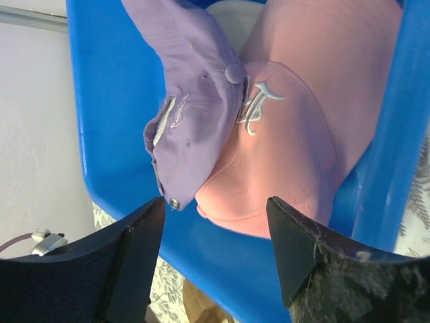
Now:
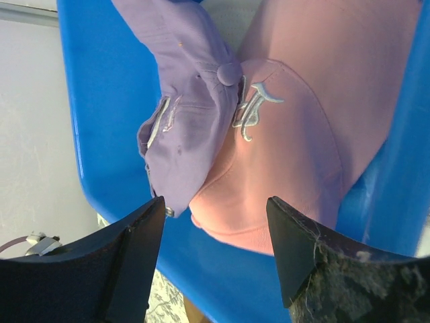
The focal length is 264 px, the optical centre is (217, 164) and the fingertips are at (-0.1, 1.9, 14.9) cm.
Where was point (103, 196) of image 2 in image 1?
[107, 194]
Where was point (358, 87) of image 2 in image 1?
[349, 87]
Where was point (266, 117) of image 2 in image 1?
[268, 113]
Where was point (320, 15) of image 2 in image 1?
[315, 23]
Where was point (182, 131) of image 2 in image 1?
[191, 126]
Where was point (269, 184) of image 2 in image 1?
[271, 173]
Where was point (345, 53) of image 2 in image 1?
[338, 57]
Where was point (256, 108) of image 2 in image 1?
[260, 105]
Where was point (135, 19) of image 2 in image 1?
[145, 23]
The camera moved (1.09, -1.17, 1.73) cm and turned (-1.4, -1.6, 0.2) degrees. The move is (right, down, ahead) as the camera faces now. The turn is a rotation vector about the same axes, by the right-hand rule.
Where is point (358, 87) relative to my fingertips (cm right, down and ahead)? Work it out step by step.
Match in image 1: (349, 87)
Lens distortion: small
With the camera's turn undone = (349, 87) rotated by (1.4, 1.6, -0.2) degrees = (359, 78)
Disparity in y = 78 - 87 = -9 px, too small to triangulate
Depth ≈ 16.3 cm
Right of the camera = (x - centre x) * depth / focal length = (358 - 217) * 16.3 / 264 = 8.7 cm
Down from the camera = (y - centre y) * depth / focal length = (87 - 164) * 16.3 / 264 = -4.8 cm
From the fingertips = (right, down, depth) - fingertips = (8.7, -4.8, 16.3) - (-0.1, 1.9, 14.9) = (8.8, -6.7, 1.4) cm
Between the fingers? no
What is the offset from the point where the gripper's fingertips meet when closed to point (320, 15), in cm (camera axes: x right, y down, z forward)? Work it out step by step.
Match in image 1: (315, 23)
Lens distortion: small
With the camera's turn undone = (315, 23) rotated by (1.4, 1.6, -0.2) degrees = (324, 13)
Disparity in x = 324 - 320 = 4 px, too small to triangulate
Depth ≈ 16.0 cm
Right of the camera ≈ 6.3 cm
Down from the camera ≈ -9.2 cm
From the fingertips = (right, down, depth) - fingertips = (6.3, -9.2, 16.0) - (-0.1, 1.9, 14.9) = (6.4, -11.1, 1.1) cm
Between the fingers? no
